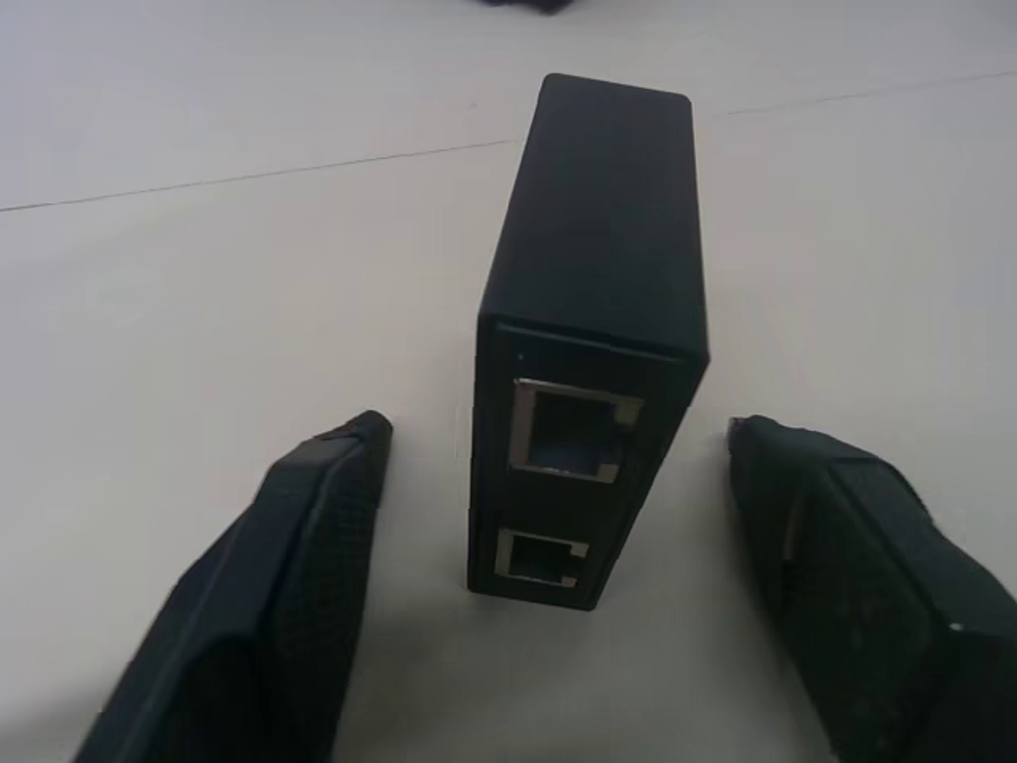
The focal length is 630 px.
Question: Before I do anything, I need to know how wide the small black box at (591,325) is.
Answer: A gripper closing on the small black box at (591,325) needs an opening of about 2.2 centimetres.

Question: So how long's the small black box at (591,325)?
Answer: The longest measurement of the small black box at (591,325) is around 7.3 centimetres.

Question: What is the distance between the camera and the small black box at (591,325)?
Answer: In camera coordinates, the small black box at (591,325) has a depth of 5.9 centimetres.

